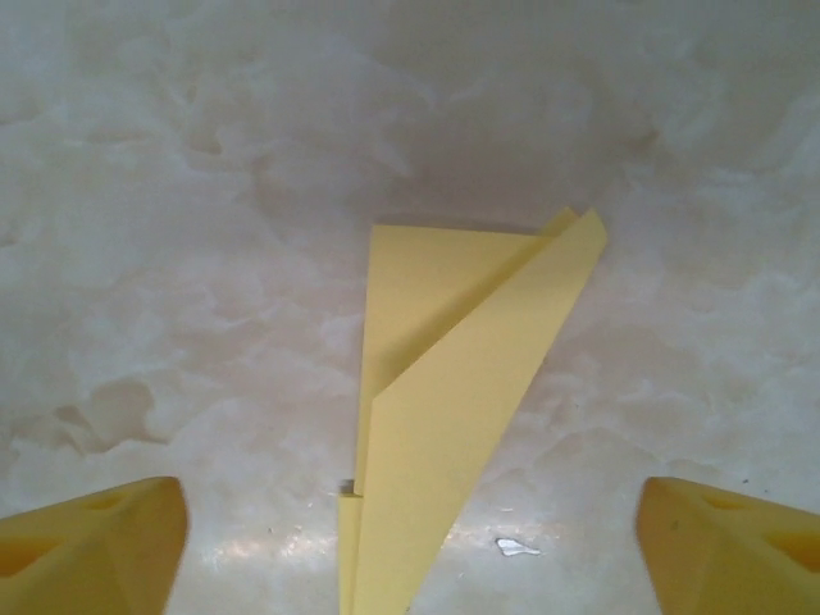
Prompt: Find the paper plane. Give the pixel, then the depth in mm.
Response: (449,410), 180 millimeters

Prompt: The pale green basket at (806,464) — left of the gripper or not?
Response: pale green basket not visible

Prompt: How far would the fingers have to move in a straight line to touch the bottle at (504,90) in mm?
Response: not in frame

